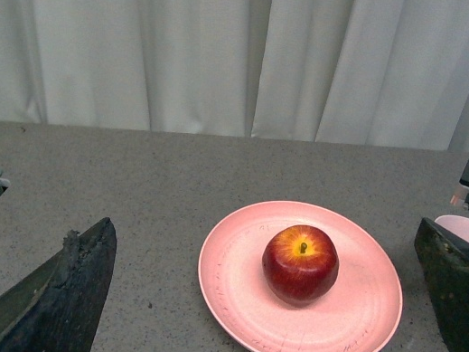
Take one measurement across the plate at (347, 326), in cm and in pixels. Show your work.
True size ≈ 22.2 cm
Opposite edges: (206, 238), (393, 332)
Apparent size = √((393 − 206)² + (332 − 238)²) = 209 px
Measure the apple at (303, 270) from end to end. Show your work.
True size ≈ 7.6 cm
Opposite edges: (283, 230), (317, 298)
Apparent size = √((317 − 283)² + (298 − 230)²) = 76 px
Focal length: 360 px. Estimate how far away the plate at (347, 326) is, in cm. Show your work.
Distance = focal length × true size ÷ apparent size = 360 × 22.2 ÷ 209 = 38.2 cm
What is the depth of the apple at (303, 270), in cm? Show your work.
Distance = focal length × true size ÷ apparent size = 360 × 7.6 ÷ 76 = 36.0 cm
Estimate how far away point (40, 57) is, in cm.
64.9
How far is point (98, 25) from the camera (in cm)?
60.4
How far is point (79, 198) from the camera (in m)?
0.54
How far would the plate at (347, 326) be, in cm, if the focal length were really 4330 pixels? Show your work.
Distance = focal length × true size ÷ apparent size = 4330 × 22.2 ÷ 209 = 459.9 cm
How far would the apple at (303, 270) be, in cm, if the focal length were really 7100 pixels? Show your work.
Distance = focal length × true size ÷ apparent size = 7100 × 7.6 ÷ 76 = 710.0 cm
